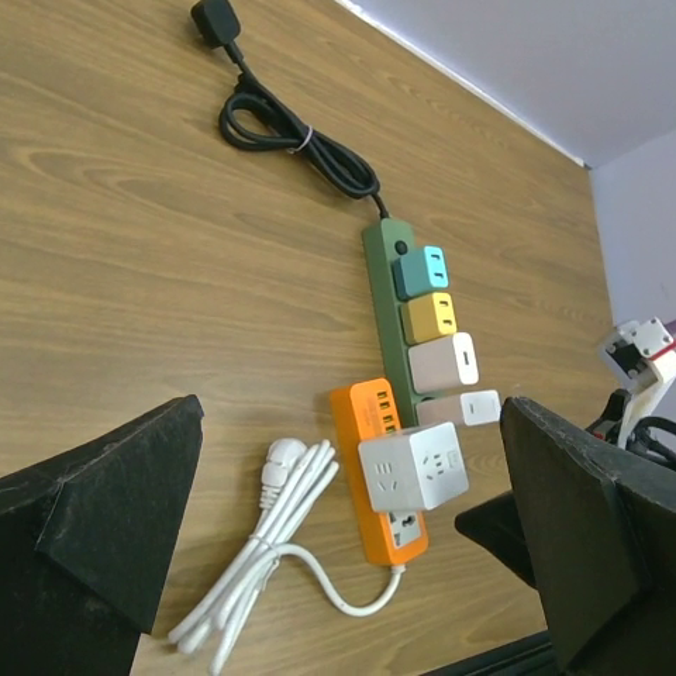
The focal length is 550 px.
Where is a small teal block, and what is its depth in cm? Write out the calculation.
Location: (420, 271)
Edges: (394, 279), (445, 264)
Size in the image = sqrt((445 - 394)^2 + (279 - 264)^2) = 53 px
True size: about 5.1 cm
Depth = focal length * true size / size in the image = 550 * 5.1 / 53 = 52.9 cm
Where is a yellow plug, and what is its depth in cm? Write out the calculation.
Location: (427, 317)
Edges: (403, 324), (452, 311)
Size in the image = sqrt((452 - 403)^2 + (324 - 311)^2) = 51 px
True size: about 4.8 cm
Depth = focal length * true size / size in the image = 550 * 4.8 / 51 = 51.8 cm
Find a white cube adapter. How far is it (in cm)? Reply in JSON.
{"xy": [468, 409], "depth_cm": 47.8}
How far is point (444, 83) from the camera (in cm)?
72.9
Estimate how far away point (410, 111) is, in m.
0.67
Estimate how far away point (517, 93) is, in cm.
81.6
